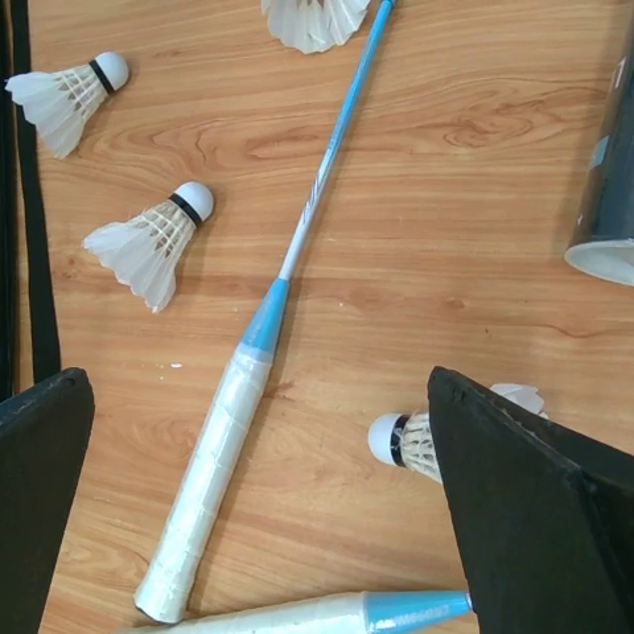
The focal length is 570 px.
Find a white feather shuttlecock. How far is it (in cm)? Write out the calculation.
Pixel: (315, 25)
Endpoints: (268, 27), (358, 27)
Size in the image = 358 - 268 = 90 px
Actual size ~ 5.6 cm
Depth = focal length * actual size / size in the image = 570 * 5.6 / 90 = 35.5 cm
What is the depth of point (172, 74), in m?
0.417
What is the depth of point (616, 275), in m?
0.266
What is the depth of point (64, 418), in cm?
12.9
